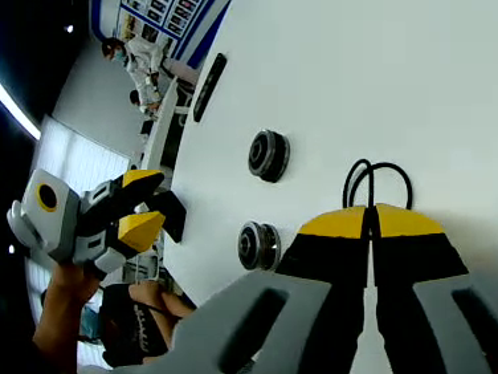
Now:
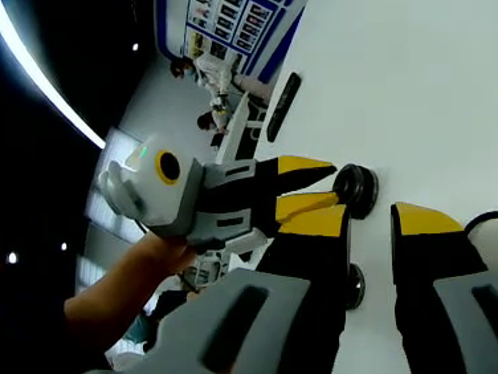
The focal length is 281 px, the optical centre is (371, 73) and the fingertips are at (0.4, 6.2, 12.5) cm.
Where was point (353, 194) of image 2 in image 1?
[264, 159]
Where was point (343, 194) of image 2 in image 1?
[256, 160]
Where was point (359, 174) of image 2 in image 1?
[271, 138]
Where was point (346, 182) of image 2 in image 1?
[260, 147]
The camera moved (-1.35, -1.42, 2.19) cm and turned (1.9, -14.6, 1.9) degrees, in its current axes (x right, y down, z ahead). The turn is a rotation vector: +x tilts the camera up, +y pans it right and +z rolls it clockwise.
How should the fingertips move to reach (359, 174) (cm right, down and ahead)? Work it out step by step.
Match in image 1: (271, 138)
Lens distortion: small
Corrected for the turn = (271, 138) rotated by (-1.9, 14.6, -1.9) degrees = (348, 146)
Disparity in y = 146 - 174 = -28 px
Pixels from centre = 146 - 73 = 73 px
Depth = (focal length * move down - pixels from centre * move ahead) / disparity = (281 * (-1.42) - 73 * 2.19) / (-28) = (-399.02 - 159.87) / (-28) = -558.89 / (-28) = 20.0 cm
Right of the camera ≈ -0.9 cm
Down from the camera ≈ 7.5 cm
Offset = (right, down, depth) - fingertips = (-0.9, 7.5, 20.0) - (0.4, 6.2, 12.5) = (-1.3, 1.3, 7.5) cm
Between the fingers? no
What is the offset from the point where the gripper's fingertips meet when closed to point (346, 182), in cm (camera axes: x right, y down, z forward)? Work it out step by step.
Match in image 1: (260, 147)
Lens distortion: significant, but it mostly cancels in the depth
Corrected for the turn = (260, 147) rotated by (-1.9, 14.6, -1.9) degrees = (339, 154)
Disparity in y = 154 - 182 = -28 px
Pixels from centre = 154 - 73 = 81 px
Depth = (focal length * move down - pixels from centre * move ahead) / disparity = (281 * (-1.42) - 81 * 2.19) / (-28) = (-399.02 - 177.39) / (-28) = -576.41 / (-28) = 20.6 cm
Right of the camera ≈ -1.9 cm
Down from the camera ≈ 8.4 cm
Offset = (right, down, depth) - fingertips = (-1.9, 8.4, 20.6) - (0.4, 6.2, 12.5) = (-2.3, 2.2, 8.1) cm
Between the fingers? no
